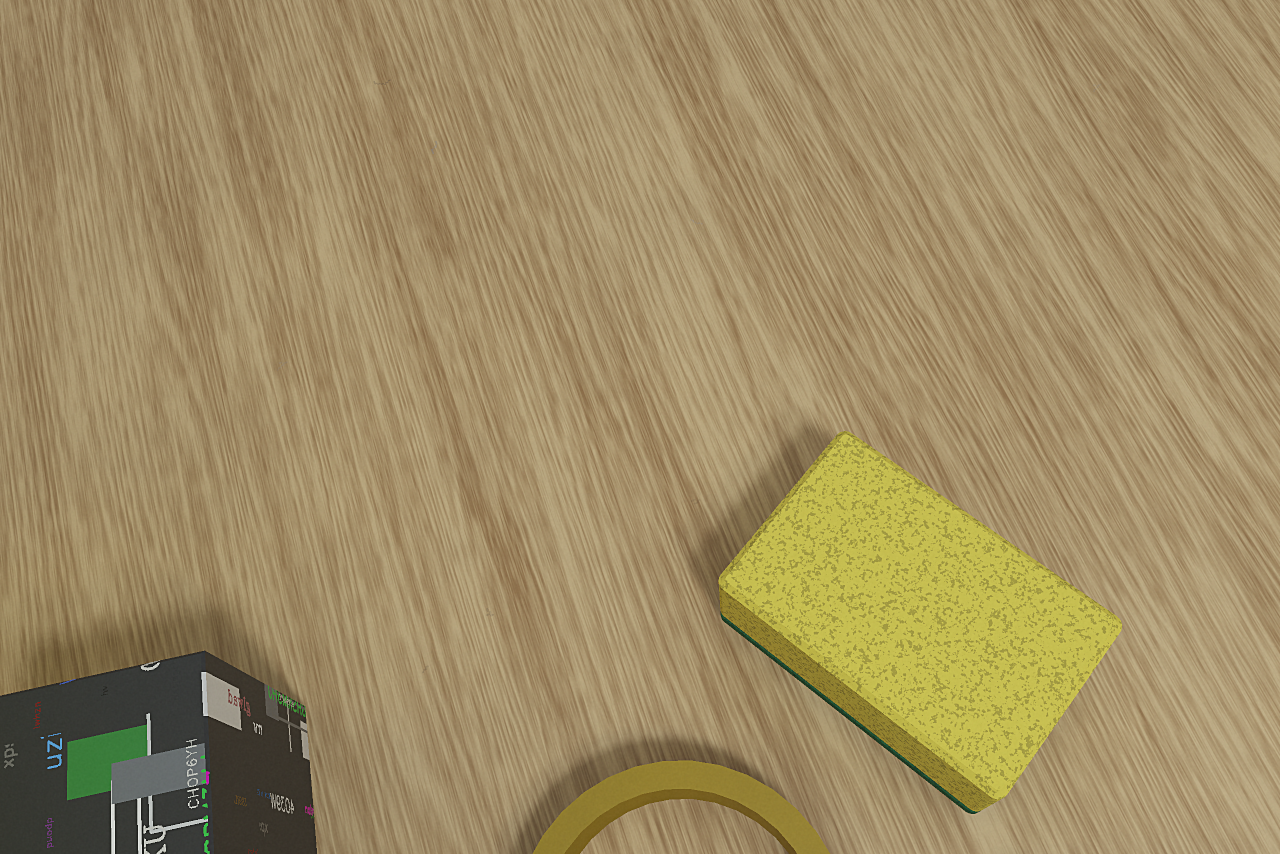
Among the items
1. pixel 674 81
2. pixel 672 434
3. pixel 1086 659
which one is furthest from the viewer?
pixel 674 81

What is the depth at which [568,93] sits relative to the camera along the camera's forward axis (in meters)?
0.456

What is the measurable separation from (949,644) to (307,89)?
329 millimetres

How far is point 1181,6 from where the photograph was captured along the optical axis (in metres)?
0.450

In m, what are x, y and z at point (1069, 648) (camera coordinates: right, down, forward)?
(0.116, 0.060, 0.315)

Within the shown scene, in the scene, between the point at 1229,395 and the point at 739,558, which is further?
the point at 1229,395

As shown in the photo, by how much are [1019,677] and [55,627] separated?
0.302 metres

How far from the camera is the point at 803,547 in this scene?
33.2 centimetres

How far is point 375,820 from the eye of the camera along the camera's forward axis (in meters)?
0.349

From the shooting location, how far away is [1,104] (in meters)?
0.477

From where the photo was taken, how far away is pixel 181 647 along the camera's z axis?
14.81 inches

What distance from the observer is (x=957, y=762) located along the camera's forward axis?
305 millimetres

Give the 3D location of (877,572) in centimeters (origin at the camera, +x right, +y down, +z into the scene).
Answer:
(6.7, 4.1, 32.7)

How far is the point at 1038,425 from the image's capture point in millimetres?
384

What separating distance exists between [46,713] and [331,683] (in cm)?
9.2

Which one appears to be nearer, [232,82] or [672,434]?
[672,434]

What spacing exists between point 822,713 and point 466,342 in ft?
0.579
